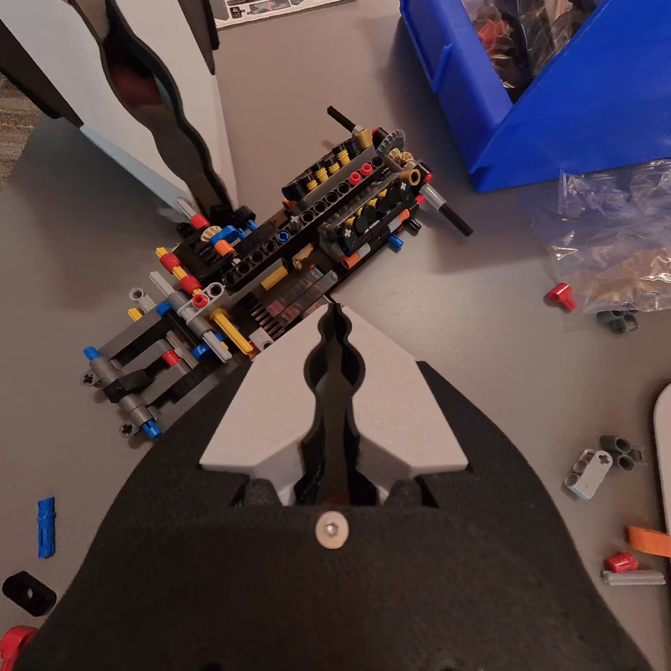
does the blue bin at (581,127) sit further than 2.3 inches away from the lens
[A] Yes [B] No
A

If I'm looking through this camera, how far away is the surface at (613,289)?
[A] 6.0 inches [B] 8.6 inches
A

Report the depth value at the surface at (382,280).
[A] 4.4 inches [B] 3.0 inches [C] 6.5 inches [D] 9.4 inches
C

